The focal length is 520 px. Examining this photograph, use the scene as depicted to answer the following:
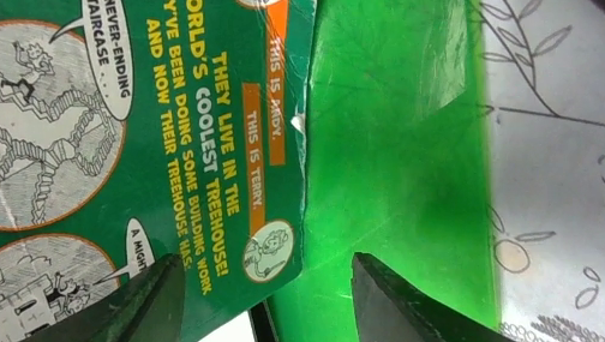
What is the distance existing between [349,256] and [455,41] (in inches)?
3.20

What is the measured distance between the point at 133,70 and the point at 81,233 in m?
0.040

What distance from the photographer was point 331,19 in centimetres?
14.7

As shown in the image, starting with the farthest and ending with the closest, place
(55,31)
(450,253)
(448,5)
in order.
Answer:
(450,253) > (448,5) > (55,31)

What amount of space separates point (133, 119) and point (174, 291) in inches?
1.77

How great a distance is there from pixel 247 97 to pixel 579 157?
7.9 cm

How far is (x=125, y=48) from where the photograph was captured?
112 mm

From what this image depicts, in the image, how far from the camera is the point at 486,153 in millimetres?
128

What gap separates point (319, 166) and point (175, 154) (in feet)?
0.184

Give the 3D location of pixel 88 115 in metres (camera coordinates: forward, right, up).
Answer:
(0.112, -0.047, 0.012)

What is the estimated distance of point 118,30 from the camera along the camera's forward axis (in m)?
0.110

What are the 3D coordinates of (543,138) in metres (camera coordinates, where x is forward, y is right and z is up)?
(0.118, 0.053, 0.007)

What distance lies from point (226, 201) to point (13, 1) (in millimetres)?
73

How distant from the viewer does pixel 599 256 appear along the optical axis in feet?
0.388

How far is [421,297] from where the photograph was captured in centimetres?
10.6

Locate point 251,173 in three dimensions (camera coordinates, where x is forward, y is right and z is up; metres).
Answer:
(0.149, -0.015, -0.001)

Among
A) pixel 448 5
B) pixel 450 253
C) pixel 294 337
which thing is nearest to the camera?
pixel 448 5

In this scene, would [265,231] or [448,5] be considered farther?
[265,231]

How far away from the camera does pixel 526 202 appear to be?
0.126m

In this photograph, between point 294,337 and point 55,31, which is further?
point 294,337

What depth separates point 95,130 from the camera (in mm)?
114

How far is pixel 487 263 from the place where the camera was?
0.458ft

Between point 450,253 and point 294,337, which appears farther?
point 294,337
